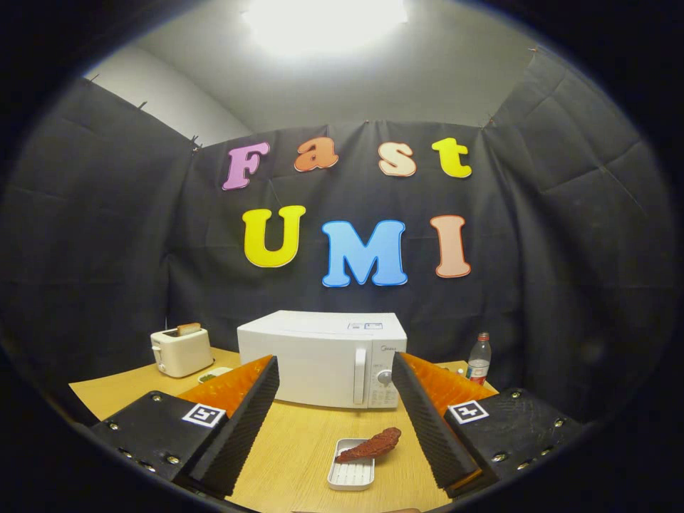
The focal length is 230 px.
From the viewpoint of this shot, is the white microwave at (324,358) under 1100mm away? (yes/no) yes
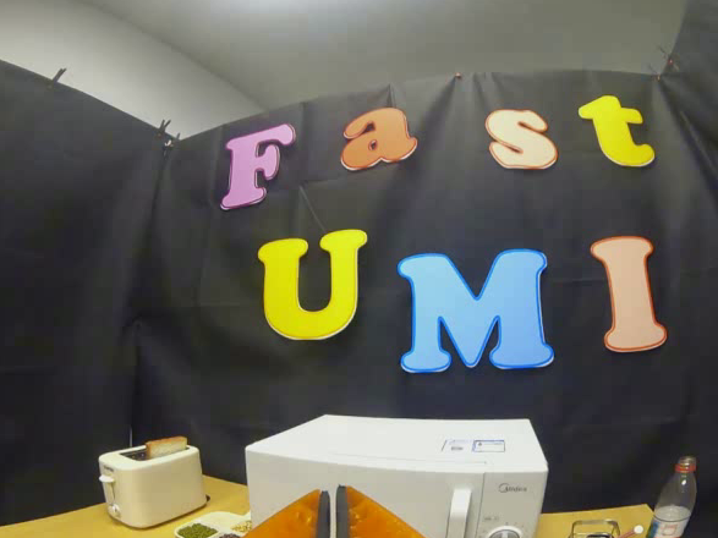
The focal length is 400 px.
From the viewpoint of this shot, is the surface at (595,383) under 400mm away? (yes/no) no
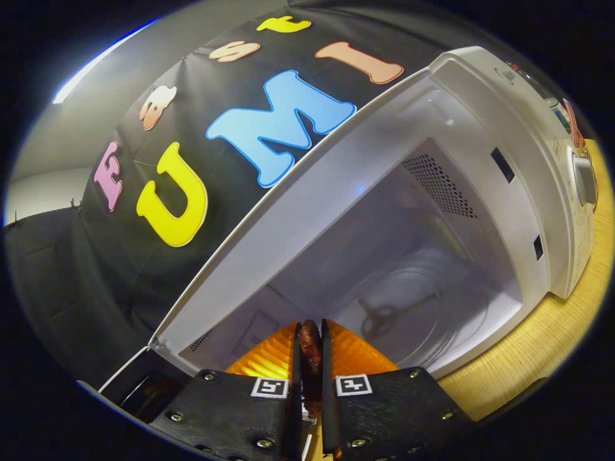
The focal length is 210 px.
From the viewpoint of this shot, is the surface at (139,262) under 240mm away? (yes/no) no
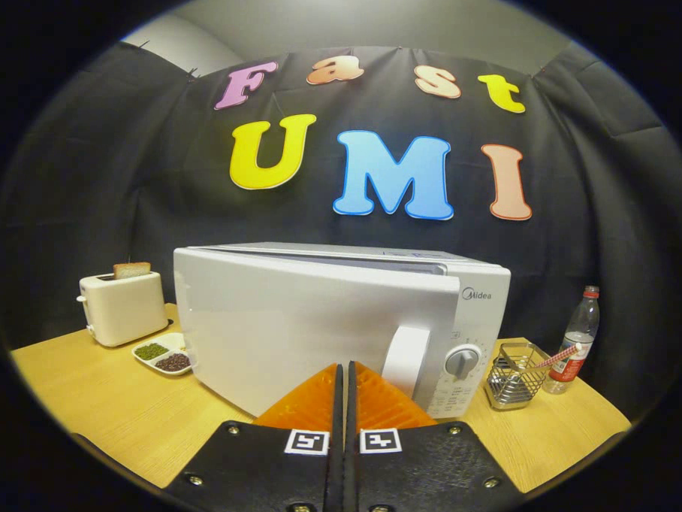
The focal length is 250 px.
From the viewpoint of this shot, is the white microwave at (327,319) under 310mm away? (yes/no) yes
